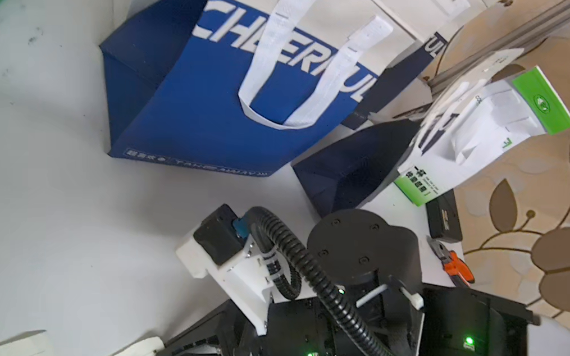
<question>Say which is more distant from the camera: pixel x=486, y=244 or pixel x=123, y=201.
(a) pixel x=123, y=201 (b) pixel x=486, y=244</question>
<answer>(b)</answer>
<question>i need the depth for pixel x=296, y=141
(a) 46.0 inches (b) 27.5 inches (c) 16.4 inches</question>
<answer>(c)</answer>
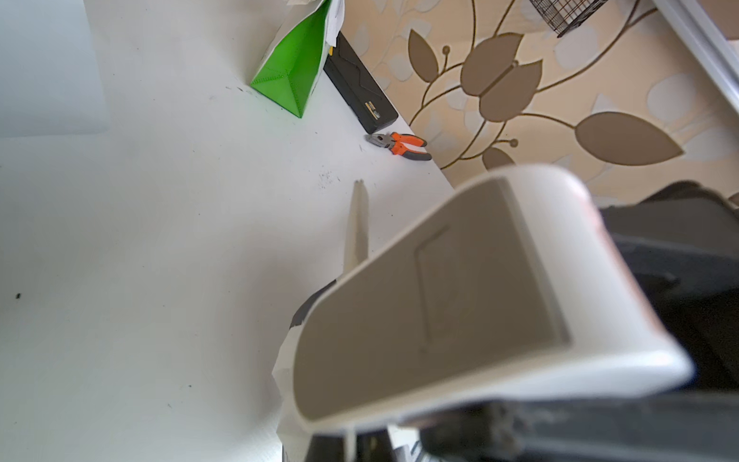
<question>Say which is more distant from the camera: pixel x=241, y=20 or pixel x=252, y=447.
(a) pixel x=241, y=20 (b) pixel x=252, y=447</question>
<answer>(a)</answer>
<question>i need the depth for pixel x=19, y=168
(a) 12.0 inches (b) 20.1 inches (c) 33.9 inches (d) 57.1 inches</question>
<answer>(a)</answer>
